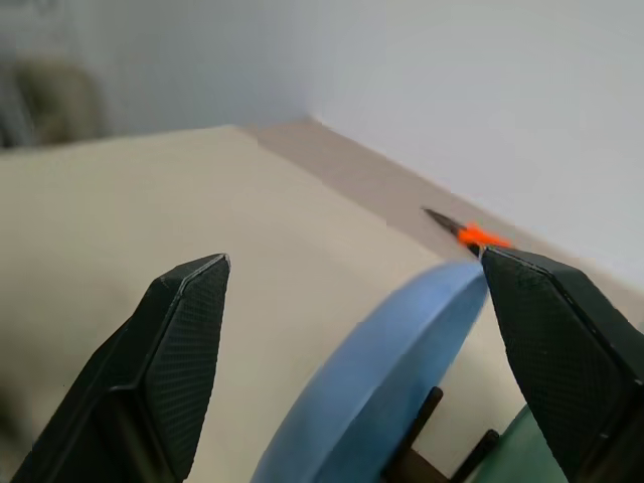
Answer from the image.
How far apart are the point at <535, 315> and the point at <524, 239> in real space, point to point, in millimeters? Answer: 585 mm.
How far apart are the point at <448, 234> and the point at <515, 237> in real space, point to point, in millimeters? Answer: 116 mm.
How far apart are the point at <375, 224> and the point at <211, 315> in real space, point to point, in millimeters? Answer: 473 mm.
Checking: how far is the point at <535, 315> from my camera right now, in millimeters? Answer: 77 mm.
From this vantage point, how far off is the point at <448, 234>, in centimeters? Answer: 56.7 cm.
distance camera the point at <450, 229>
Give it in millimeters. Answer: 578 mm.
